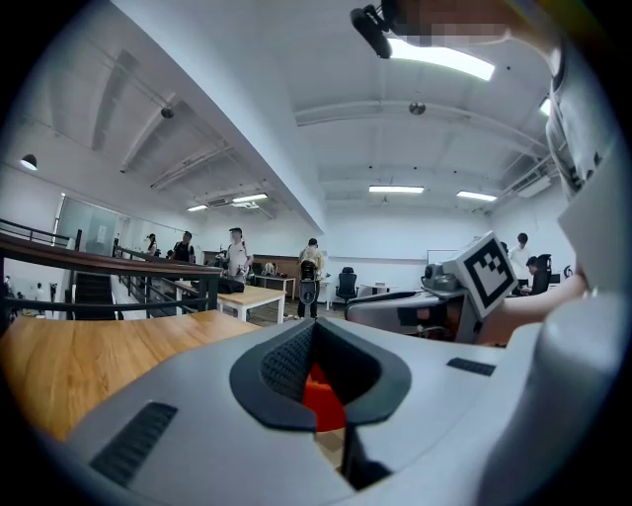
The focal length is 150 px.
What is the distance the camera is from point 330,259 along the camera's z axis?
4.366 m

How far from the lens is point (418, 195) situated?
362.0cm

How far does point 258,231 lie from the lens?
16.277ft

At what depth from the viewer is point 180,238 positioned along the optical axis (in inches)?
171.84

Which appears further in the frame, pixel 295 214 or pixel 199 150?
pixel 295 214

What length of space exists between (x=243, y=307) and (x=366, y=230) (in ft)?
13.082

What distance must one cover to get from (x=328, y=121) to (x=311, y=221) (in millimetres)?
1974

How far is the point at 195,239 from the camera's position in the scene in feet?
15.914

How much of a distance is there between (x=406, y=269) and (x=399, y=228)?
1.221 m

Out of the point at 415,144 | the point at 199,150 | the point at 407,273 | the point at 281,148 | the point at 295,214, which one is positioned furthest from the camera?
the point at 295,214

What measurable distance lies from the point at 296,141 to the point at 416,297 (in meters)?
2.672

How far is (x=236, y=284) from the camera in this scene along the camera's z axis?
1387 millimetres

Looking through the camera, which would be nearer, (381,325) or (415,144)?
(381,325)

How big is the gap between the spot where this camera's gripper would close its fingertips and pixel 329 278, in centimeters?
419.2

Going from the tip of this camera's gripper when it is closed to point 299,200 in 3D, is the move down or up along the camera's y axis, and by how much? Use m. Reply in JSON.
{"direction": "up", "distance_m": 0.828}

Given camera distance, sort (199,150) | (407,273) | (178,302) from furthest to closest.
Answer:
(407,273)
(199,150)
(178,302)

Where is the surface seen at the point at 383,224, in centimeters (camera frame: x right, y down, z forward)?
(212.4, -69.6, 420.8)

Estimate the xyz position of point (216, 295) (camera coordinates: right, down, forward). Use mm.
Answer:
(-715, 351, 966)

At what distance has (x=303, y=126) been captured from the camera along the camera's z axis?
2156mm

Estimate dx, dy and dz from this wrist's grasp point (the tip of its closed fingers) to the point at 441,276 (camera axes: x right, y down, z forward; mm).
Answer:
(148, -19, 36)

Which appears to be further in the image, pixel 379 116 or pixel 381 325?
pixel 379 116

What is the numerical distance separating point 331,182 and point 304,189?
1430 mm

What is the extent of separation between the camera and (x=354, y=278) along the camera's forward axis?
12.157 ft

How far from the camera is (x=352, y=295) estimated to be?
358.8 cm

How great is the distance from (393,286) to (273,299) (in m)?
3.395

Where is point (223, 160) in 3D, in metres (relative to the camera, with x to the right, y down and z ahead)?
(-2.121, -2.075, 2.925)

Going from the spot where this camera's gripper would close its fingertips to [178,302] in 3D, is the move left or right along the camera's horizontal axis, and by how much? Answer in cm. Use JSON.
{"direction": "left", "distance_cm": 83.0}
